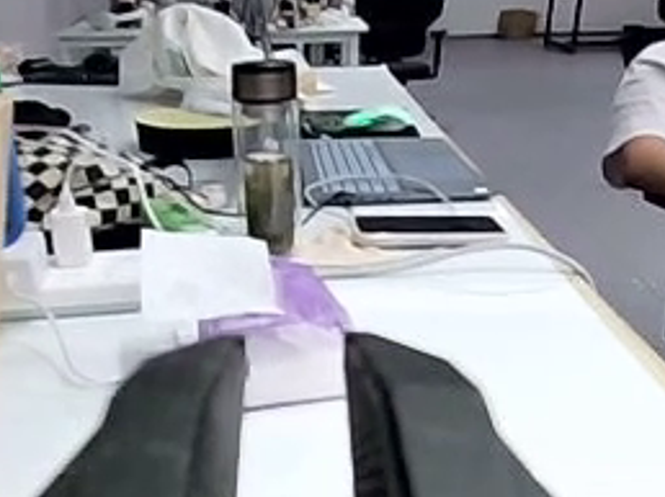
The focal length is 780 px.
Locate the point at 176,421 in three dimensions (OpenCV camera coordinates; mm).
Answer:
(-15, 16, 72)

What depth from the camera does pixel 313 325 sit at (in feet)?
1.65

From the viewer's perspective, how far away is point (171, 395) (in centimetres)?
7.7

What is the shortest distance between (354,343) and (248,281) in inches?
17.30

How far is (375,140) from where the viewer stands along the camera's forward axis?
1240mm

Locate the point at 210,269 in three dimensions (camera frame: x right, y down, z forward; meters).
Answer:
(-0.084, 0.014, 0.531)

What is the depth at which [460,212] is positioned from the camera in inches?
35.58

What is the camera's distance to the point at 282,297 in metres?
0.52

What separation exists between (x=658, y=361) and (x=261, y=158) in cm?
38.5

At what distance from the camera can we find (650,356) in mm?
578

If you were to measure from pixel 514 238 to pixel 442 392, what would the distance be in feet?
2.53

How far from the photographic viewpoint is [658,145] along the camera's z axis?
1381 mm

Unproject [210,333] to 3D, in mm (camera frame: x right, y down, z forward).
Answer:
(-78, 54, 490)

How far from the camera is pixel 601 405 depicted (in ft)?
1.68

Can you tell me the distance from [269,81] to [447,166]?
0.44 meters

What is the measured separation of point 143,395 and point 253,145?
68.1cm

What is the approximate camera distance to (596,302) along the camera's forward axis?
0.67 m
